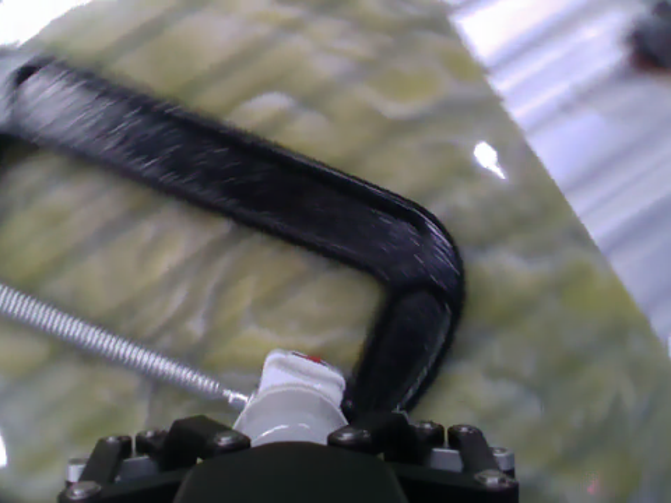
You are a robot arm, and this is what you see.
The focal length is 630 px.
The surface at (x=30, y=63) — depth? Tell me briefly. -> 320 millimetres, roughly.
Check whether the camera can see a small white socket fitting. Return a boolean. -> true
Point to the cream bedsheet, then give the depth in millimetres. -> This image doesn't seem to have a cream bedsheet in it.
What's the distance to the surface at (x=585, y=249) from the camera position? Answer in a sentence. -> It's 345 millimetres away.
